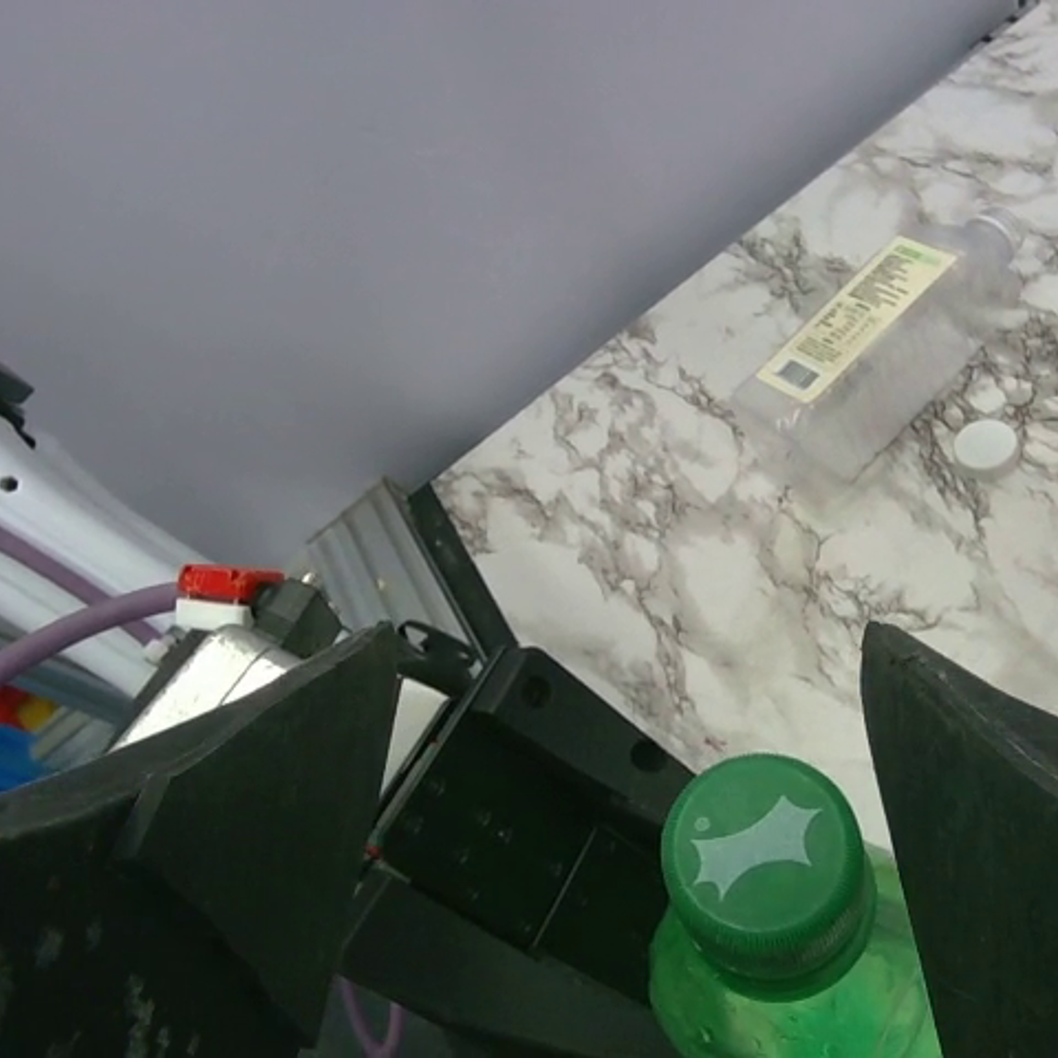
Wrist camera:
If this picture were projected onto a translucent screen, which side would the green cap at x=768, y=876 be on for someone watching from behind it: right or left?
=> left
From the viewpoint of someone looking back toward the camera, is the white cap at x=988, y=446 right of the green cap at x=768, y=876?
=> no
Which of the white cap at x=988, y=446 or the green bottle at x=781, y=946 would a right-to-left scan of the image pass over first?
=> the white cap
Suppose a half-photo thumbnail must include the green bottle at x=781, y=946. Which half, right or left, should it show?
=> right
